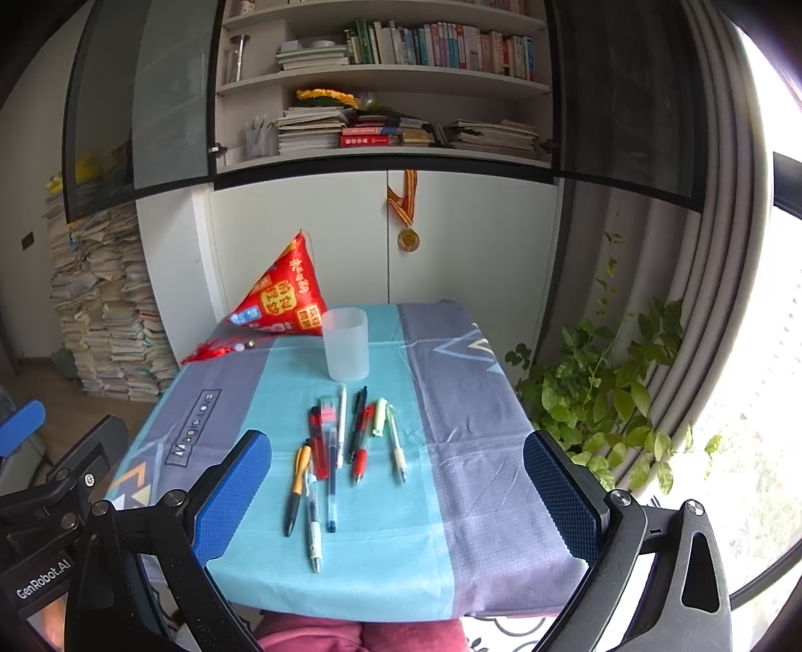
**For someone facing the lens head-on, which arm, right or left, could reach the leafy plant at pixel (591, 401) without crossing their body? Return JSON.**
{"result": "left"}

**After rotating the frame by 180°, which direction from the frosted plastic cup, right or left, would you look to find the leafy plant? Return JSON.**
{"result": "left"}

